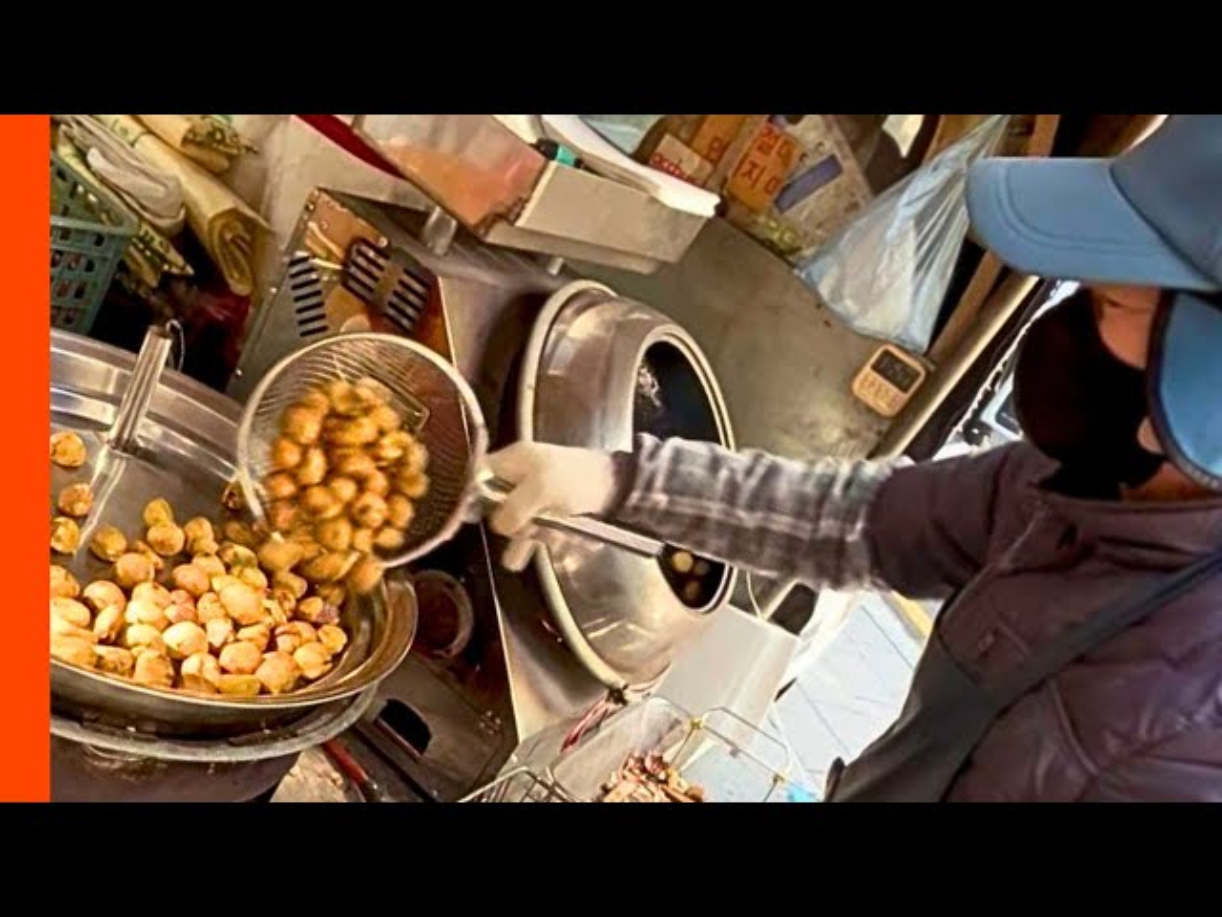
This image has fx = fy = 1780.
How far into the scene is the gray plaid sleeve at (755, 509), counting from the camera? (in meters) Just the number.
1.43
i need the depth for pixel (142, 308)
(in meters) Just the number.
1.86
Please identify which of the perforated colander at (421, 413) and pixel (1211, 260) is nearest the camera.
pixel (1211, 260)
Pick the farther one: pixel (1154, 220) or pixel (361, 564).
pixel (361, 564)
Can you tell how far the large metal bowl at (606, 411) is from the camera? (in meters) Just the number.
1.72
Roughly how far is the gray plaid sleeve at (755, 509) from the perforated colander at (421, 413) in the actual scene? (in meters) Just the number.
0.36
